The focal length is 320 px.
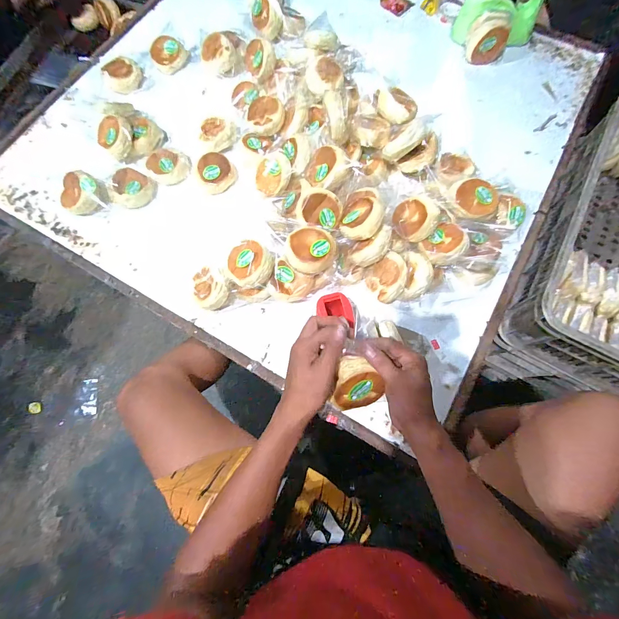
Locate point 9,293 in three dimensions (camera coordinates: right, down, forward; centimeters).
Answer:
(-111.8, -6.0, 117.7)

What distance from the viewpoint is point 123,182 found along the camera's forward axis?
27.75 inches

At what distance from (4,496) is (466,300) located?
131.2 cm

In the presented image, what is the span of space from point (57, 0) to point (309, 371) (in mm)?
1546

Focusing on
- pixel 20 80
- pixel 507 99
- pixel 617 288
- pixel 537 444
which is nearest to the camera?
pixel 537 444

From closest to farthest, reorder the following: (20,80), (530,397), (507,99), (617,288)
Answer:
(617,288) → (530,397) → (507,99) → (20,80)

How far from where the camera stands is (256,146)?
741mm

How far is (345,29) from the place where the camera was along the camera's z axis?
92.1cm

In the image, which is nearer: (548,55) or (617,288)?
(617,288)

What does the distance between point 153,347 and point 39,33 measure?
1122 mm

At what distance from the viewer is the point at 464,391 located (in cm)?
61.4

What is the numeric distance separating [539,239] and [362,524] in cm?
67.4

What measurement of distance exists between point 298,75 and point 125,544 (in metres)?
1.331

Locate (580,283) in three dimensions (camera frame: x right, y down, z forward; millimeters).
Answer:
(513, -49, 597)

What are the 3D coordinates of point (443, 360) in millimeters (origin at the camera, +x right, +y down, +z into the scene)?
(268, 101, 629)

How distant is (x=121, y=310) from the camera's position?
94.4 centimetres

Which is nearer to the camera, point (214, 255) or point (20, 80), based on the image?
point (214, 255)

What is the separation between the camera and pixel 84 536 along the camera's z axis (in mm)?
864

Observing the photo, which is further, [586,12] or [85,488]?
[586,12]

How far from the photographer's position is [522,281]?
2.249ft

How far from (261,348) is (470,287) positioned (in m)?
0.449

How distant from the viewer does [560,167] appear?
76.0 centimetres

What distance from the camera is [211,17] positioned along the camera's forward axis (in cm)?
88.6
